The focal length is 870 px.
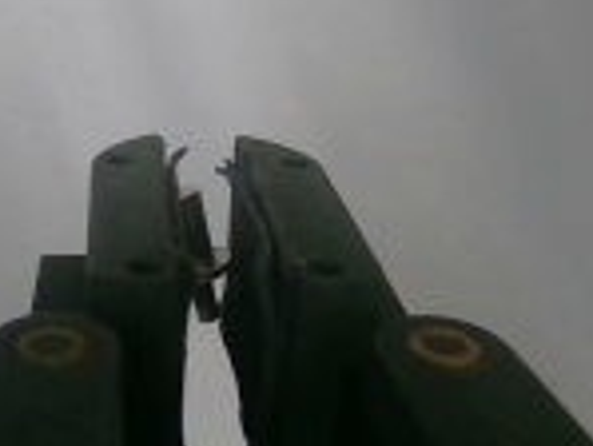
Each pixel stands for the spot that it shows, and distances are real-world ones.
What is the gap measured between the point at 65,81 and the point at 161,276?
114mm

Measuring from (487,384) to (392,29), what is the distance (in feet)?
0.398

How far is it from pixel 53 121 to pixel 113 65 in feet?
0.057

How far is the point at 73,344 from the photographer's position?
73 millimetres

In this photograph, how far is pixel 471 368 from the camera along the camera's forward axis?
75 mm

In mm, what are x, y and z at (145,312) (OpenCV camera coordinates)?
(-14, 8, 77)

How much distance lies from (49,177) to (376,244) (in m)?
0.069

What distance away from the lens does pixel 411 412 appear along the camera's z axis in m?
0.068

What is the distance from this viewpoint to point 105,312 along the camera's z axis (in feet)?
0.253

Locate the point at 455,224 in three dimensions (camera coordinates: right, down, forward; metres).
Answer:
(0.031, 0.000, 0.183)

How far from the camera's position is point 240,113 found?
0.181 m

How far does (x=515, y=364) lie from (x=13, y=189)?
130 mm

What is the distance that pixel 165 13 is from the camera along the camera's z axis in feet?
0.590

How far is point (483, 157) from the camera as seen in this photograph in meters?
0.183

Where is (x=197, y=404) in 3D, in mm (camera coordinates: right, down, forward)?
(-21, 38, 181)

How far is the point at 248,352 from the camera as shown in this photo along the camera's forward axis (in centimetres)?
9.0

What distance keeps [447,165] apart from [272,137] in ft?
0.116

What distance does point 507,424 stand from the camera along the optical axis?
0.068 metres
